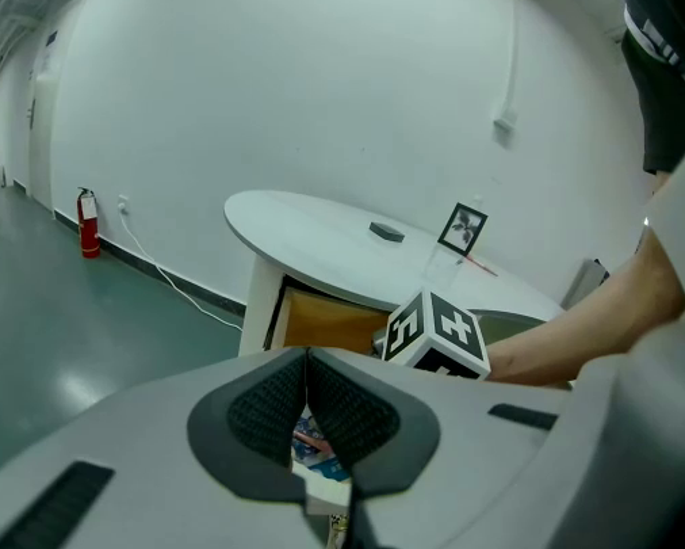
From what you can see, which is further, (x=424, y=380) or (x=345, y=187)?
(x=345, y=187)

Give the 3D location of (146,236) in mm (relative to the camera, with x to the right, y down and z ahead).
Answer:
(-1111, -186, 840)

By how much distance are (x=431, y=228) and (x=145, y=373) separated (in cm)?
135.8

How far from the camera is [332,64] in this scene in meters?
0.541

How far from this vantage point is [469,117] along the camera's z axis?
2.108 feet

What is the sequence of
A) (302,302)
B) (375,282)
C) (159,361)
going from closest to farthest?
(375,282)
(302,302)
(159,361)

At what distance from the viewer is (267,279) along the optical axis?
399 millimetres

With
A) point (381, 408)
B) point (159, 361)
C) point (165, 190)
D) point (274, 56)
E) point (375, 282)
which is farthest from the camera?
point (165, 190)

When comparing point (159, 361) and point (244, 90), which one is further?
point (159, 361)

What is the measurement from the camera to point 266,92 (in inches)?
22.68

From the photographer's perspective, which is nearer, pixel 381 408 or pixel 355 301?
pixel 381 408

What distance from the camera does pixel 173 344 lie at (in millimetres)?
757

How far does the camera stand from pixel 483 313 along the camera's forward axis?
33.4cm

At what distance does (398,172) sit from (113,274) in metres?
1.697

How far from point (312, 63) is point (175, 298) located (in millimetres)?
1359

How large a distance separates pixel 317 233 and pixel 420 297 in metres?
0.215

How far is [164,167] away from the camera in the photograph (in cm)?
67.6

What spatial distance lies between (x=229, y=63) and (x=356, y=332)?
1102 mm

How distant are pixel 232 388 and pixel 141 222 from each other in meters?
1.351

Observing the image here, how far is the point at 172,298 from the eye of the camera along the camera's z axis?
936 mm

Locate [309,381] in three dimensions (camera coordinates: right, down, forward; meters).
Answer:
(-0.016, 0.058, 0.106)

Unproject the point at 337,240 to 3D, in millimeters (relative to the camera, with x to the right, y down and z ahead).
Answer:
(-7, -58, 350)

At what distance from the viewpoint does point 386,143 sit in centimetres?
69.4
